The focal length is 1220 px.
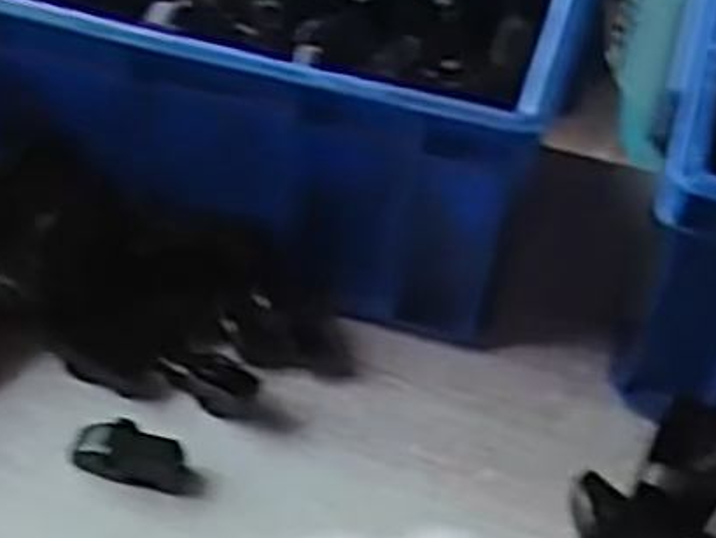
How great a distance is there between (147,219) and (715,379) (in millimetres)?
240

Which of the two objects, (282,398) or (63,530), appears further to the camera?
(282,398)

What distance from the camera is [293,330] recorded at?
0.526 m

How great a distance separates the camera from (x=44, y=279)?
50.9 centimetres

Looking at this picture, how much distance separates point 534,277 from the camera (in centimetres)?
67.7

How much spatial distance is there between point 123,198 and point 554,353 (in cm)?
20.1

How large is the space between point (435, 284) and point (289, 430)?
89 millimetres

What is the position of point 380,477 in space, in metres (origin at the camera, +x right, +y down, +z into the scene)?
(0.009, 0.083, 0.483)

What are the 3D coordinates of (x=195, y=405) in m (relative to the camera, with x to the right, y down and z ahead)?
(-0.068, 0.057, 0.501)

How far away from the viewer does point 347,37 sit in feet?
1.997

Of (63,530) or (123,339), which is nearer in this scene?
(63,530)

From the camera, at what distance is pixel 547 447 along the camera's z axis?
50.1 centimetres

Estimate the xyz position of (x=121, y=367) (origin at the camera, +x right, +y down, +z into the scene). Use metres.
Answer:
(-0.101, 0.042, 0.513)

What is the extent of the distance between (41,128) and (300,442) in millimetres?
170

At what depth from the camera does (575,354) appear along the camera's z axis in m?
0.549

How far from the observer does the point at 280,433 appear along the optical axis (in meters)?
0.493

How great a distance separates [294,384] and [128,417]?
0.240 feet

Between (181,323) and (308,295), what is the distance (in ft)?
0.184

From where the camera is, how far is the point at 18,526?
45.1 cm

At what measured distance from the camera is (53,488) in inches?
18.28

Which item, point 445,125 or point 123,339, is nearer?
point 445,125
